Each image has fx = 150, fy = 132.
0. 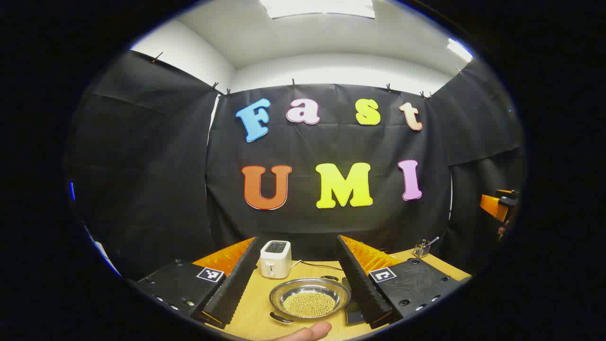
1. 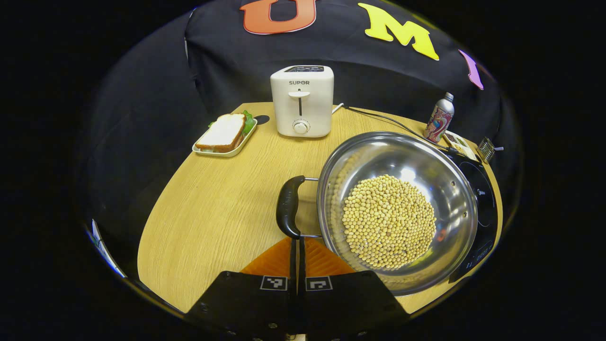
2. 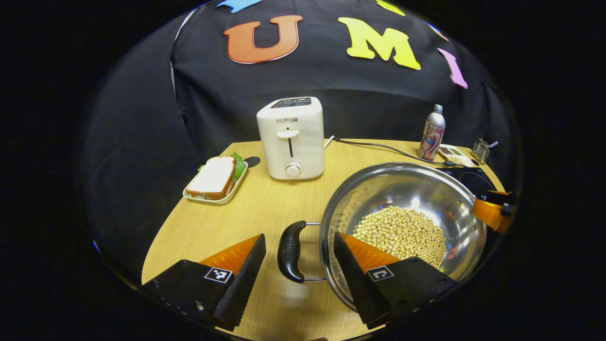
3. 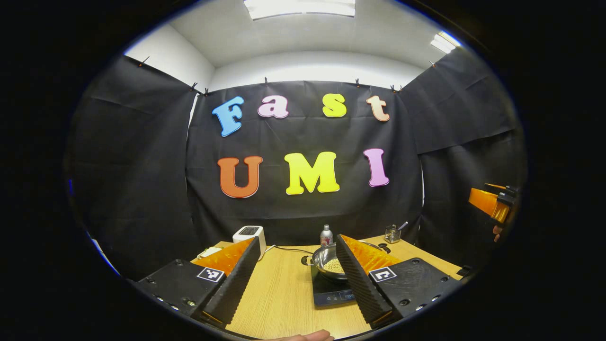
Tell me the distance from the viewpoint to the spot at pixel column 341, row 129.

around 100.0 centimetres

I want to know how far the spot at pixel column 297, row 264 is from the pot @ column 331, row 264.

around 17.5 centimetres

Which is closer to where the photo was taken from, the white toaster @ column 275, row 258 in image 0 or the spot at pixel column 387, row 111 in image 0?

the white toaster @ column 275, row 258 in image 0

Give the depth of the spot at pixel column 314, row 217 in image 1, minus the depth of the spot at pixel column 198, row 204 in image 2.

-5.1 centimetres

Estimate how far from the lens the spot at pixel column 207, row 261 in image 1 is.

around 14.8 centimetres

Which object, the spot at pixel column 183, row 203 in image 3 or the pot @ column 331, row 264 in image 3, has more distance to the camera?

the spot at pixel column 183, row 203 in image 3

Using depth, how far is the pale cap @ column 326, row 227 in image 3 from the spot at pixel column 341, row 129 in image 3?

around 73.5 centimetres

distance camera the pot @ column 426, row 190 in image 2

around 19.6 centimetres

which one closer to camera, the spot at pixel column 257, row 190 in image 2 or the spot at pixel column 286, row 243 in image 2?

the spot at pixel column 286, row 243 in image 2

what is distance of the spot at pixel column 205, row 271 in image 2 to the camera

around 6.1 centimetres

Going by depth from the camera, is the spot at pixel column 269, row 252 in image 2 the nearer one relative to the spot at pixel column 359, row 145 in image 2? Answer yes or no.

yes

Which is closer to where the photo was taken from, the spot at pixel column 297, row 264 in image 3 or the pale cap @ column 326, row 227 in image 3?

the spot at pixel column 297, row 264 in image 3

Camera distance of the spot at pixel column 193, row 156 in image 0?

around 75.2 centimetres

